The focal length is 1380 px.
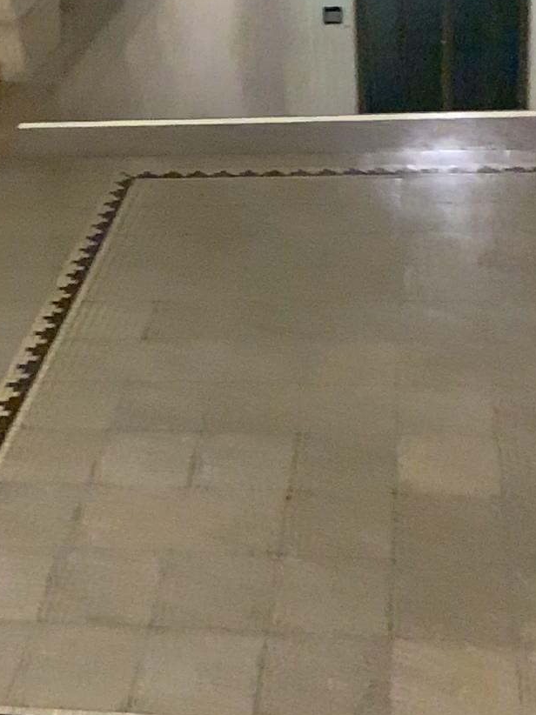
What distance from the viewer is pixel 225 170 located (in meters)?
4.26

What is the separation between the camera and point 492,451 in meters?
2.81

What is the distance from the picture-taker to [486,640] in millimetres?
2339

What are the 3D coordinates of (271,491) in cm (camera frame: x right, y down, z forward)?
(1, 26, 274)

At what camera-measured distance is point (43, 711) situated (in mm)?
2238

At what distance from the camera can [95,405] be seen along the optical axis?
306 centimetres

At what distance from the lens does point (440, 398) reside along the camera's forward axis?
118 inches

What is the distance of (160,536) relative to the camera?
8.65ft

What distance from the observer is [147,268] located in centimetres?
364

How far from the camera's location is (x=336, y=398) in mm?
3020
